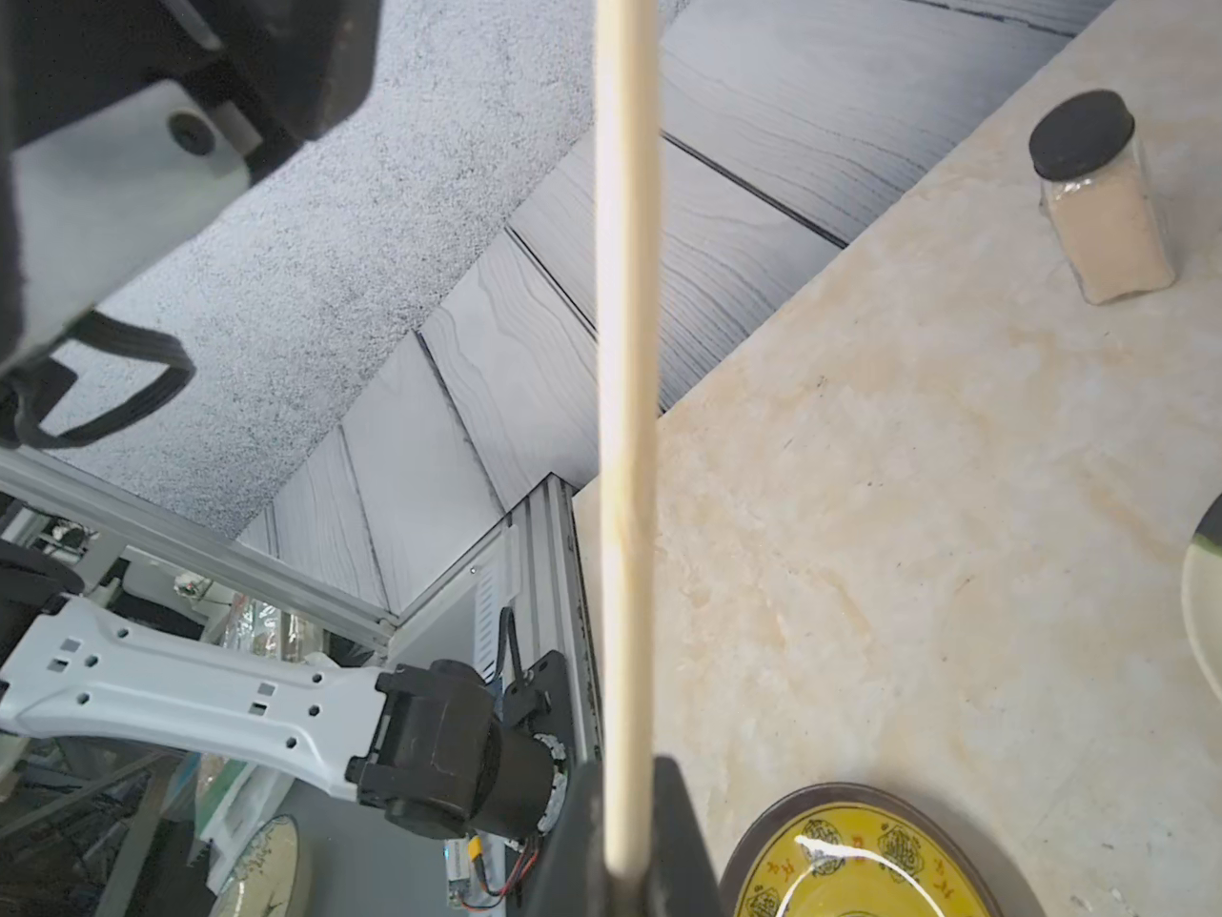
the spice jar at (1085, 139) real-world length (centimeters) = 10.7
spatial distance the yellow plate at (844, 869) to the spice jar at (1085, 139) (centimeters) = 35.0
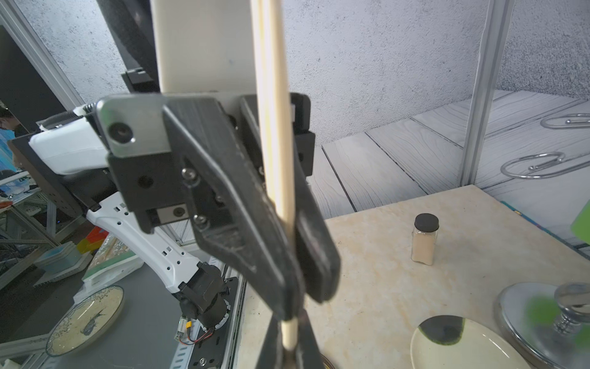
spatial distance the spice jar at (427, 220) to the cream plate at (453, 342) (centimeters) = 19.6
